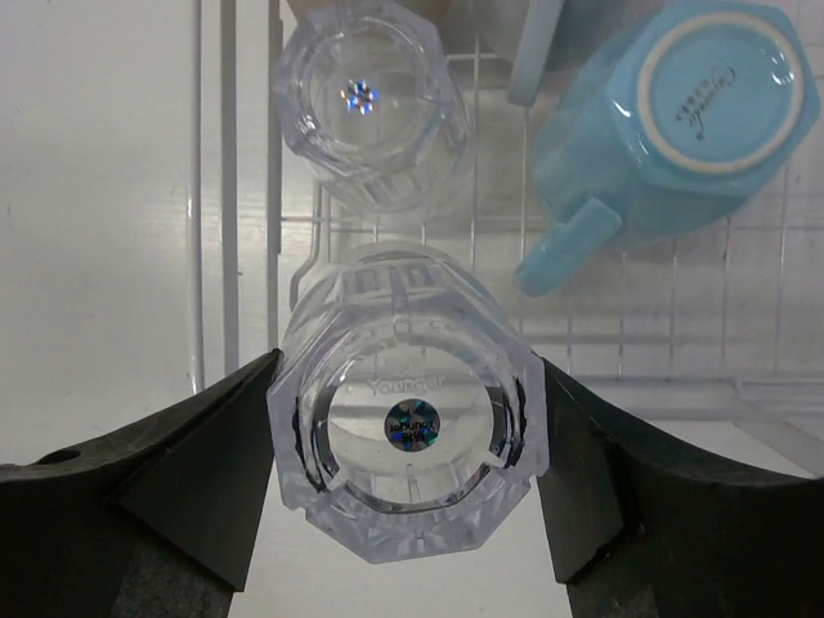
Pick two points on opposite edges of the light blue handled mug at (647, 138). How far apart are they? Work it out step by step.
Real span ≈ 6.9 cm
Edge pixels: (606, 44), (688, 230)
Span in pixels = √((688 − 606)² + (230 − 44)²) = 203 px
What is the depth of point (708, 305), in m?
0.302
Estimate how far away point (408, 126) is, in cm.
18.1
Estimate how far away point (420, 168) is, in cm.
19.3
